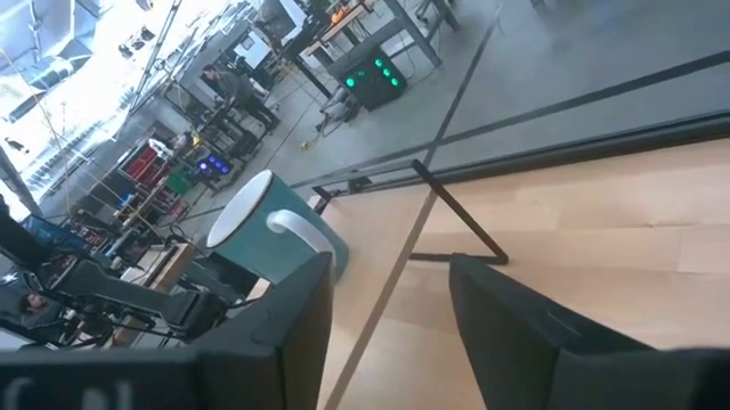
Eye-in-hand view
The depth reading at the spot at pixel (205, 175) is 14.2 ft.
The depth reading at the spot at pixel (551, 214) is 1.4 ft.
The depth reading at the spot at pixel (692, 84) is 4.6 ft.
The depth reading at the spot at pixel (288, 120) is 14.9 ft.
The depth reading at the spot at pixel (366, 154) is 10.3 ft.
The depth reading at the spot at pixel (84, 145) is 12.5 ft.
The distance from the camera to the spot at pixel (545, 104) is 6.3 ft.
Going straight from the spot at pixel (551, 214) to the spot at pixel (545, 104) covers 5.7 ft.
